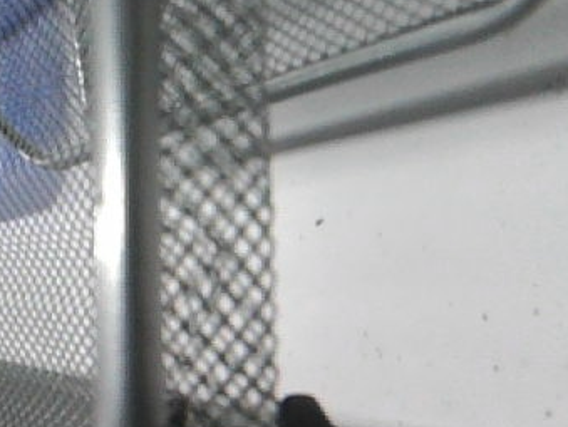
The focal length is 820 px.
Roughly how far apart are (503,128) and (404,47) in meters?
0.031

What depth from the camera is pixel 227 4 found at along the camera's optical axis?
78 millimetres

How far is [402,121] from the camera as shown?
0.217m

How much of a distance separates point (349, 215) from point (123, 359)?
0.556 ft

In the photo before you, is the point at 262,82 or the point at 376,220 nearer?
the point at 262,82

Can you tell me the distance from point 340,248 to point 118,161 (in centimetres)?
17.3

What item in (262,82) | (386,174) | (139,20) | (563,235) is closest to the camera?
(139,20)

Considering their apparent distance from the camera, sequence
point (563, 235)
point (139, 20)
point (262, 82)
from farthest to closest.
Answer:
point (563, 235) > point (262, 82) > point (139, 20)

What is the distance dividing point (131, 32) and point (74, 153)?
13.0 cm

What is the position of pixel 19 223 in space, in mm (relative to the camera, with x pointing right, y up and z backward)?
(-66, -2, -202)

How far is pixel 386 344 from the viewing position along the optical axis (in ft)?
0.723

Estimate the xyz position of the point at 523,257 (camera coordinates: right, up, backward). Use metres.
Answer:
(0.053, -0.010, -0.189)

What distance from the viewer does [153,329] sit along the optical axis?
66 mm

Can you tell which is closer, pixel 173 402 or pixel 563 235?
pixel 173 402

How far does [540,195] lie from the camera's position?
18.6 centimetres

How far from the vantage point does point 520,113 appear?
0.624 feet

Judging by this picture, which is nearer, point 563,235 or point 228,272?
point 228,272

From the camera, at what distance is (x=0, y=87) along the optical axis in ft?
0.703

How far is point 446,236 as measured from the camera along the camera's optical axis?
205mm

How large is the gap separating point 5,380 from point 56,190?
49mm

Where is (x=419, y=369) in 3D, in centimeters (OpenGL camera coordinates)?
(3.4, -4.0, -21.1)

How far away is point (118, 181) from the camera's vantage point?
0.064 metres

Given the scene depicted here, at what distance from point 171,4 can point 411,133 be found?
0.493 feet
